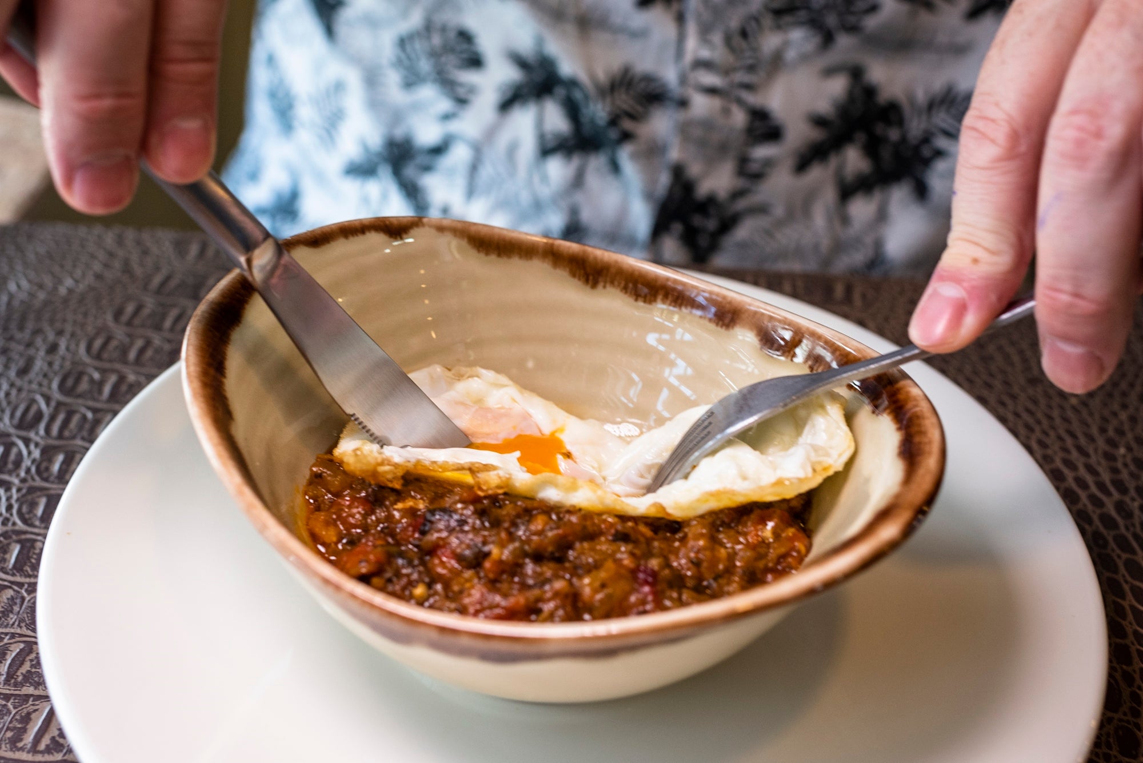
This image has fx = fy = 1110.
What distance separates the fork seen at (787, 396) from the camera, in centimeters?
=> 26.0 centimeters.
